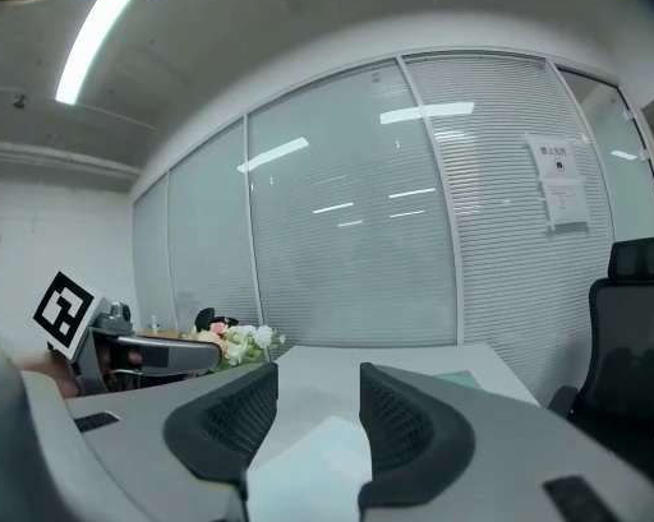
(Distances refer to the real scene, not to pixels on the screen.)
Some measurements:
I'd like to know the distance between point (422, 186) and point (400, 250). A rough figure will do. 338 millimetres.
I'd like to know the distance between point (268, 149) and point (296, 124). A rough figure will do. 250 millimetres.
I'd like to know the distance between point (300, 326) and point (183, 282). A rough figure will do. 1198 millimetres.
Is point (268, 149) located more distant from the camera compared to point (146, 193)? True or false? False.
